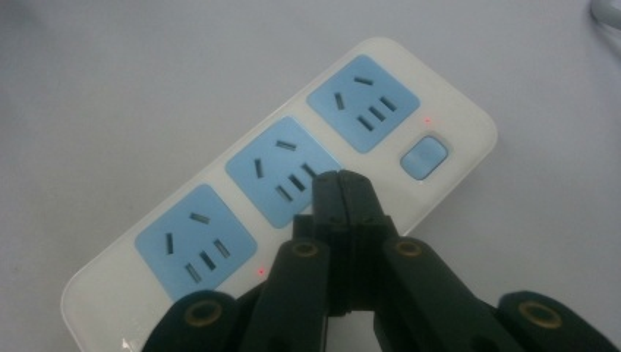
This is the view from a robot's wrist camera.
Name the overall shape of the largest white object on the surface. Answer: Long rectangle with rounded corners
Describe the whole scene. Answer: A white power strip lies diagonally on a plain, pale grey surface, with three light blue socket panels, a blue switch and small red lights. A dark gripper reaches in from the bottom and covers part of the strip. Part of a small grey object is visible in the top right corner.
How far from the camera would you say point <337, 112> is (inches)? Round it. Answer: about 5 in
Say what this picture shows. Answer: A white power strip with light blue socket panels lies on a pale grey surface, with a dark gripper in front of it.
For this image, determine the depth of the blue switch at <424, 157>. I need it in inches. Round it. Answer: about 5 in
